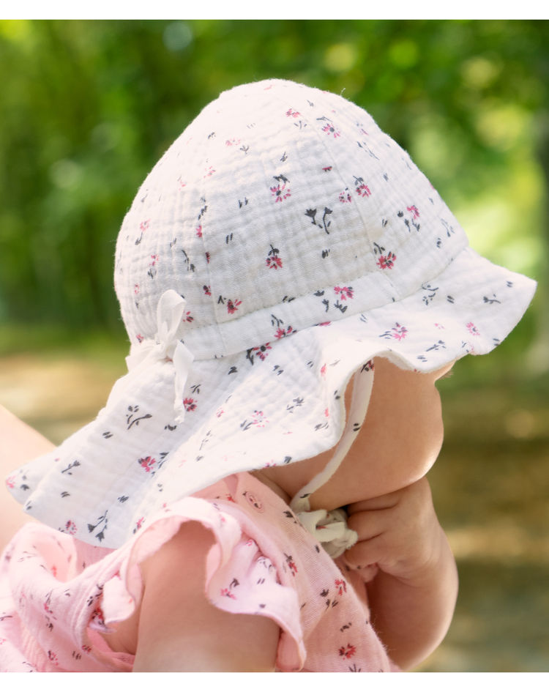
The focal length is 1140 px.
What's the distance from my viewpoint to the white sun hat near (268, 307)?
23.7 inches.
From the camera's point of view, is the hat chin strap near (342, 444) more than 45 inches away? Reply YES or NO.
NO.
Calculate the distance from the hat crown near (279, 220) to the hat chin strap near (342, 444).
4.8 inches.
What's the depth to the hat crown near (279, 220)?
23.3 inches.
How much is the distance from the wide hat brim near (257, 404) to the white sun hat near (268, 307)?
2.1 inches.
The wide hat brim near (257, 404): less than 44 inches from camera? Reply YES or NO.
YES.
